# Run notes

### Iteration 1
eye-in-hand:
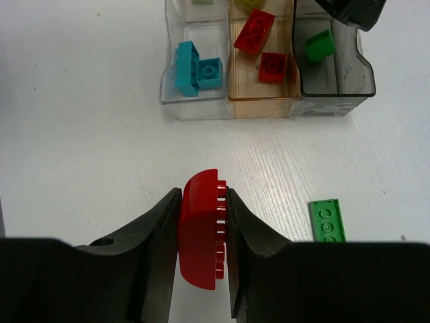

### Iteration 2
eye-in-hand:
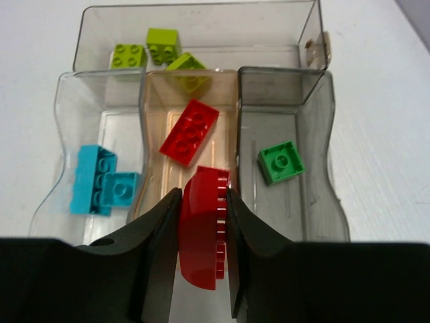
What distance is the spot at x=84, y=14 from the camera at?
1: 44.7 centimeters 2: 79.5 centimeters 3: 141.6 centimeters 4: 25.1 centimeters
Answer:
4
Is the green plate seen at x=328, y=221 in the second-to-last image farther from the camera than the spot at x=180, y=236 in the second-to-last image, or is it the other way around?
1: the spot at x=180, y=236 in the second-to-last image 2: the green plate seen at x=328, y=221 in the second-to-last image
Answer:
2
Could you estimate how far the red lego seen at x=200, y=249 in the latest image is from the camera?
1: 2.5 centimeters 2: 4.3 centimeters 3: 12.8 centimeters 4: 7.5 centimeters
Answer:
3
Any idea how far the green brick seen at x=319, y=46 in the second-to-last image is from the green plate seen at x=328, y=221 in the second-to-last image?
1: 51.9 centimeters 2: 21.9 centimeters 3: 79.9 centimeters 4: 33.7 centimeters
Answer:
2
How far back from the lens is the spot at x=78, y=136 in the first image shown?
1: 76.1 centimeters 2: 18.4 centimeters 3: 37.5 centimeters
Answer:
3
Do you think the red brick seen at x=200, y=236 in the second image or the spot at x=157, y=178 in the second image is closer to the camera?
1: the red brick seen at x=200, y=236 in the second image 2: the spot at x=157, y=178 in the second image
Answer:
1
